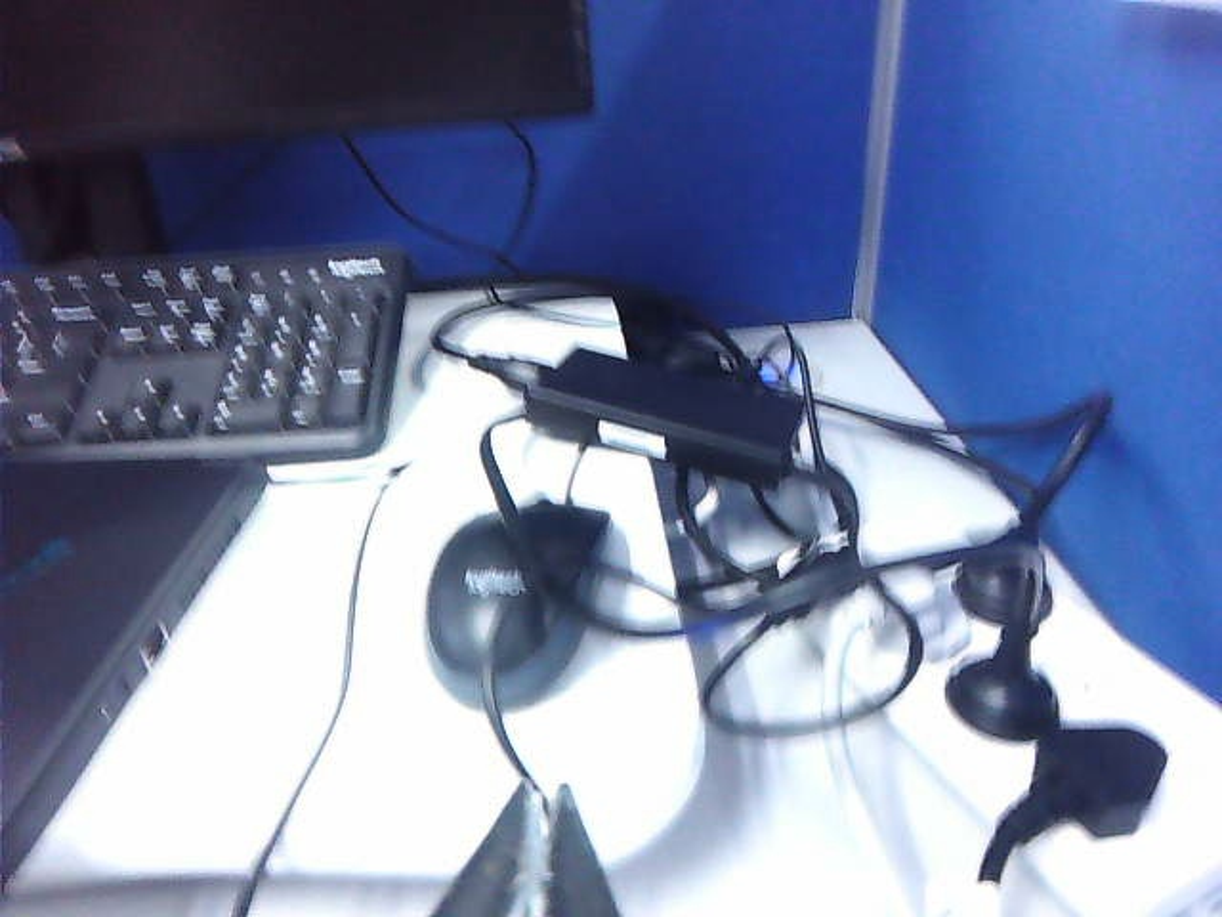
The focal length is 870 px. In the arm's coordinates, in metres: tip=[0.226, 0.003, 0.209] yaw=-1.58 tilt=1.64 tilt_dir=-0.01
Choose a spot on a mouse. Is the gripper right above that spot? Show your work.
Mouse: at (478, 581)
Where the gripper would land: below the image
Error right in the image ≈ -0.051 m
Error up in the image ≈ 0.170 m
Image right, in the arm's axes = (cos(yaw), sin(yaw)) = (cos(-1.58), sin(-1.58)) = (-0.009, -1.000)
Image up, in the arm's axes = (-sin(yaw), cos(yaw)) = (1.000, -0.009)
Move = error right * image right + error up * image up = -0.051 * (-0.009, -1.000) + 0.170 * (1.000, -0.009) = (0.170, 0.049) m
Goal = tip + move = (0.226, 0.003) + (0.170, 0.049) = (0.396, 0.052) m
Length of the move = sqrt(0.170^2 + 0.049^2) = 0.177 m
Lined up (within 0.02 m)? 0.177 >= 0.02, so no
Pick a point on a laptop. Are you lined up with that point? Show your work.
Laptop: at (111, 545)
Where the gripper would land: below the image
Error right in the image ≈ -0.199 m
Error up in the image ≈ 0.207 m
Image right, in the arm's axes = (cos(yaw), sin(yaw)) = (cos(-1.58), sin(-1.58)) = (-0.009, -1.000)
Image up, in the arm's axes = (-sin(yaw), cos(yaw)) = (1.000, -0.009)
Move = error right * image right + error up * image up = -0.199 * (-0.009, -1.000) + 0.207 * (1.000, -0.009) = (0.209, 0.197) m
Goal = tip + move = (0.226, 0.003) + (0.209, 0.197) = (0.435, 0.200) m
Length of the move = sqrt(0.209^2 + 0.197^2) = 0.287 m
Lined up (within 0.02 m)? 0.287 >= 0.02, so no
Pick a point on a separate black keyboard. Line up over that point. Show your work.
Separate black keyboard: at (239, 354)
Where the gripper would land: below the image
Error right in the image ≈ -0.206 m
Error up in the image ≈ 0.357 m
Image right, in the arm's axes = (cos(yaw), sin(yaw)) = (cos(-1.58), sin(-1.58)) = (-0.009, -1.000)
Image up, in the arm's axes = (-sin(yaw), cos(yaw)) = (1.000, -0.009)
Move = error right * image right + error up * image up = -0.206 * (-0.009, -1.000) + 0.357 * (1.000, -0.009) = (0.359, 0.203) m
Goal = tip + move = (0.226, 0.003) + (0.359, 0.203) = (0.585, 0.206) m
Length of the move = sqrt(0.359^2 + 0.203^2) = 0.412 m
Lined up already (within 0.02 m)? 0.412 >= 0.02, so no
